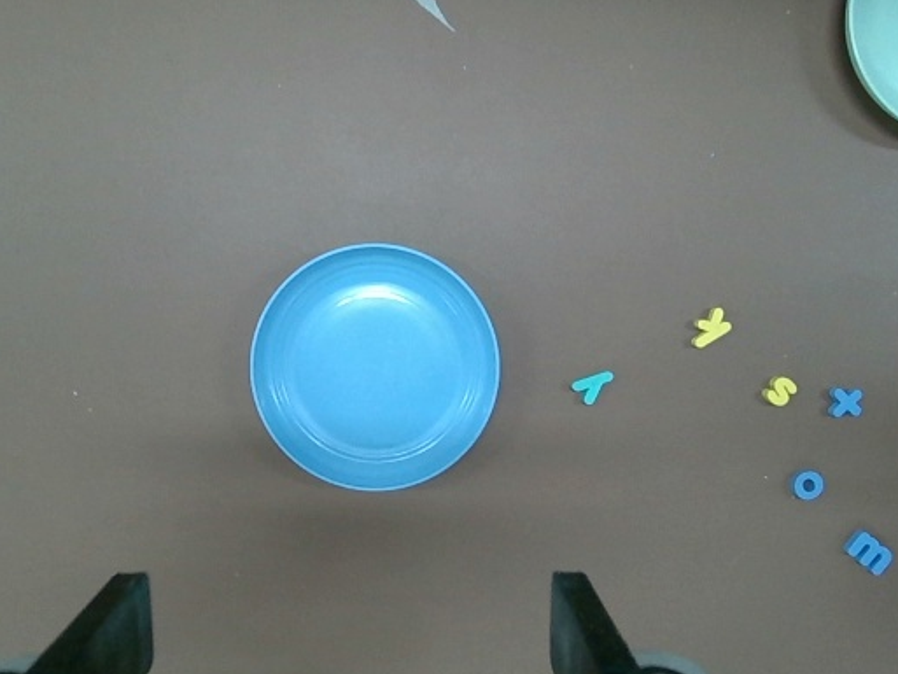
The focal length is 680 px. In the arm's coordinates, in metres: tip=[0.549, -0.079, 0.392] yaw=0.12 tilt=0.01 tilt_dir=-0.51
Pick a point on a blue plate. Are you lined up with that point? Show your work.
Blue plate: pixel (377, 349)
Spot straight below the gripper: (380, 361)
Offset right in the image ~ -0.003 m
Offset up in the image ~ 0.010 m
Image right, in the arm's axes = (cos(yaw), sin(yaw)) = (cos(0.12), sin(0.12)) = (0.993, 0.120)
Image up, in the arm's axes = (-sin(yaw), cos(yaw)) = (-0.120, 0.993)
Move = offset right * image right + offset up * image up = -0.003 * (0.993, 0.120) + 0.010 * (-0.120, 0.993) = (-0.004, 0.010) m
Target = tip + move = (0.549, -0.079) + (-0.004, 0.010) = (0.545, -0.069) m
Length of the move = sqrt((-0.004)**2 + 0.010**2) = 0.011 m
Lined up (within 0.02 m)? 0.011 < 0.02, so yes
